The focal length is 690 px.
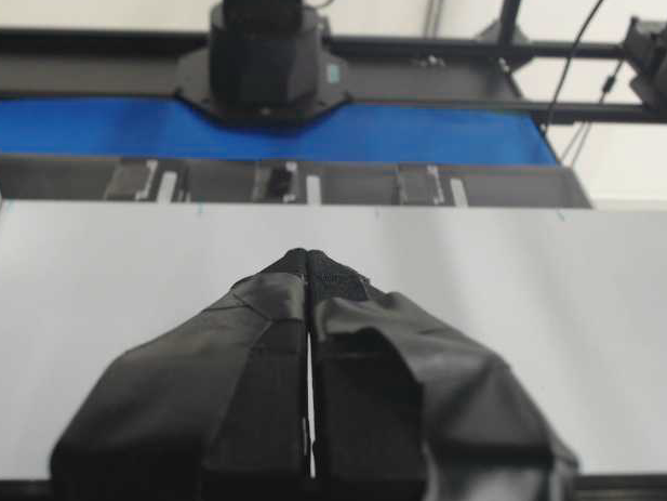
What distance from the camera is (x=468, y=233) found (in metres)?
0.367

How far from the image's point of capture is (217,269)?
32.7cm

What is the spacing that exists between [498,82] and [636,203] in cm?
138.1

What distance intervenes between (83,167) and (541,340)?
0.382 metres

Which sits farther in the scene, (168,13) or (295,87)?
(168,13)

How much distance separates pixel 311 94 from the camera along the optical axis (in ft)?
2.447

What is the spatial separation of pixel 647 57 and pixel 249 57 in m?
0.513

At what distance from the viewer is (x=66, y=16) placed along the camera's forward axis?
1.486m

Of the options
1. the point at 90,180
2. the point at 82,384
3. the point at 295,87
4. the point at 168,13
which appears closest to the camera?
the point at 82,384

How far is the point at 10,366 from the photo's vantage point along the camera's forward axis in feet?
0.909

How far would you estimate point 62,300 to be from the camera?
1.002 ft

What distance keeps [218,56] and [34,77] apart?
214 millimetres

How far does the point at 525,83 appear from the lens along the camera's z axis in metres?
1.767

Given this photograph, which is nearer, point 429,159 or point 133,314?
point 133,314

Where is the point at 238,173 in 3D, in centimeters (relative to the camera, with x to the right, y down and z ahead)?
(-7.8, -6.3, 55.9)

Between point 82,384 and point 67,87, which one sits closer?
point 82,384

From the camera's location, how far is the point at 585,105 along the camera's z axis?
2.664 ft

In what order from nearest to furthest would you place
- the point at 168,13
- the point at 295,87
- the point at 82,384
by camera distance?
the point at 82,384 < the point at 295,87 < the point at 168,13

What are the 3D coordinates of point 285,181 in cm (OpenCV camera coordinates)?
(-3.3, -4.7, 47.0)

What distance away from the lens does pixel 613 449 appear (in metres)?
0.270

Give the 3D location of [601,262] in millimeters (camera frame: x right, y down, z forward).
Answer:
(138, 6, 358)

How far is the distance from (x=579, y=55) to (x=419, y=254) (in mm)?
703

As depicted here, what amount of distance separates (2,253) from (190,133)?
0.382 metres
